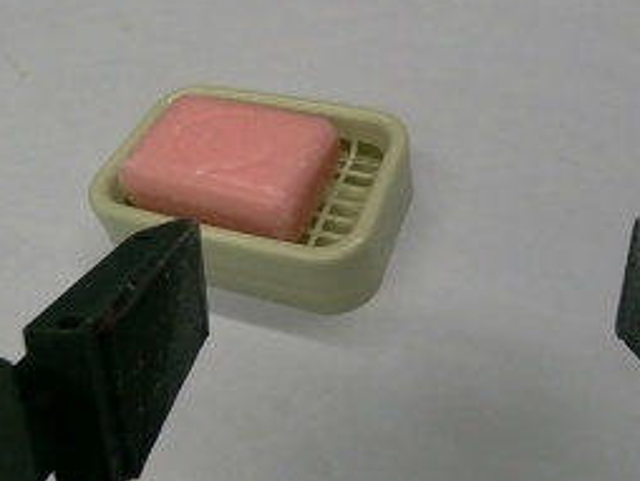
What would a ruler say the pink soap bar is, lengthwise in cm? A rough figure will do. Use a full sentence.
Based on the photo, the length of the pink soap bar is estimated at 8 cm.
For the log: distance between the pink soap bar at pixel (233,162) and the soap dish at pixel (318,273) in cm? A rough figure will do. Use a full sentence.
The soap dish at pixel (318,273) lies at a distance from the pink soap bar at pixel (233,162) of about 5 cm.
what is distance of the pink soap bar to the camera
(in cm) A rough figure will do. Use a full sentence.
Relative to the camera, the pink soap bar sits at a depth of 21 cm.
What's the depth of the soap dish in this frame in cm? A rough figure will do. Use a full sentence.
The soap dish appears at a camera distance of 20 cm.
